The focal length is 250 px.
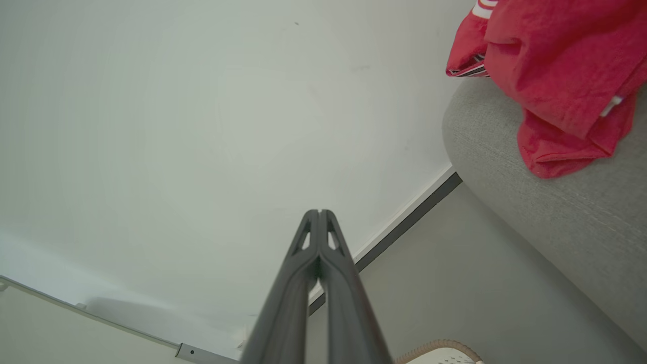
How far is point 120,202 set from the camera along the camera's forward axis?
69.2 centimetres

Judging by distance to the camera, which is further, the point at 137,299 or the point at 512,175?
the point at 137,299

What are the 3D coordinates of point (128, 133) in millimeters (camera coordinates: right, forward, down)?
(-479, 595, -172)

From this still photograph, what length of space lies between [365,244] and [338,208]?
0.169 m

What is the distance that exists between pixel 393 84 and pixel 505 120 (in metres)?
0.358

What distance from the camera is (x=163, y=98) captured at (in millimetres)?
559

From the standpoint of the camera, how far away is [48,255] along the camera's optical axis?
778 millimetres

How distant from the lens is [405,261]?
72.7 cm

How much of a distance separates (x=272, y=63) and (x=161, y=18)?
0.772 feet

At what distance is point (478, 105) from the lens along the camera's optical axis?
301mm

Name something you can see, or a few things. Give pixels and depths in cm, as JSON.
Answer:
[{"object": "clothing", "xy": [556, 66], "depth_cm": 15.6}, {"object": "seat", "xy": [545, 217], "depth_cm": 21.5}]

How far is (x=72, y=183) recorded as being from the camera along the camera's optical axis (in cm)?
65.3

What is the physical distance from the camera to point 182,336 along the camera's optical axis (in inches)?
40.10

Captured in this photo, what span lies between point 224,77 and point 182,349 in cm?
86.1

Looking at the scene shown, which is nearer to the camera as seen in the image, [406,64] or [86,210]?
[406,64]

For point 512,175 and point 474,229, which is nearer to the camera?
point 512,175

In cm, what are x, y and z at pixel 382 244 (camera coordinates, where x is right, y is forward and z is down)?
(19.5, 80.0, 13.7)

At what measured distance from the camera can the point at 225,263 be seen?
32.28 inches
